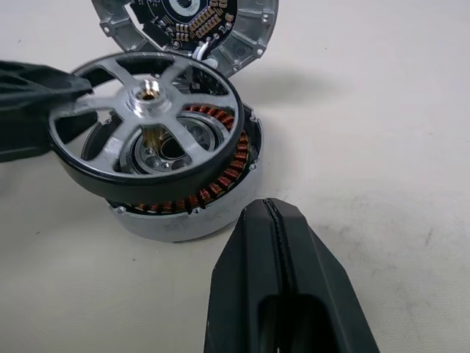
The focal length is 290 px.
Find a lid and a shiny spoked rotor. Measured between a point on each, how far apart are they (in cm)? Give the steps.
Lid: pixel (224, 33), depth ≈ 15.6 cm
Shiny spoked rotor: pixel (162, 150), depth ≈ 12.8 cm
Difference in the image plane ≈ 7.1 cm
Depth difference = 15.6 - 12.8 = 2.8 cm
Distance = sqrt(difference in the image plane^2 + depth difference^2) = sqrt(7.1^2 + 2.8^2) = 7.6 cm
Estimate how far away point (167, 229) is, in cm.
12.9
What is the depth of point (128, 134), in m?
0.10
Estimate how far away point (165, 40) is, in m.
0.16
